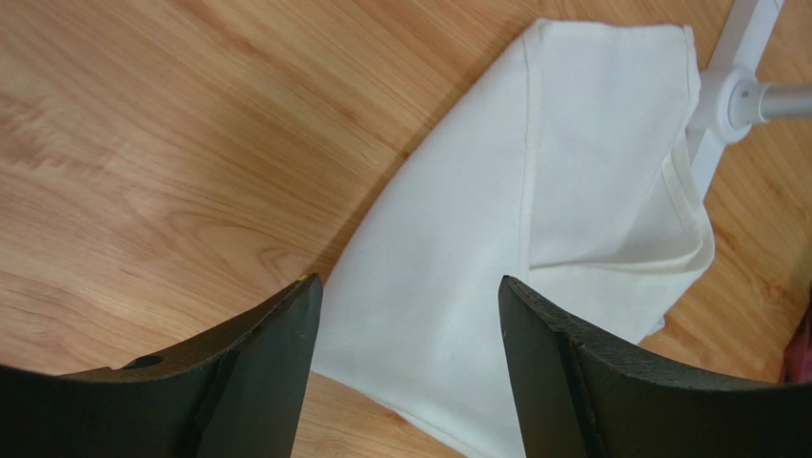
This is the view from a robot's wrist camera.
**Range to the white napkin near 542,193, in inches?**
10.6 inches or so.

**The white napkin near 542,193, relative to the gripper: left side or right side?**
Right, as far as I can tell.

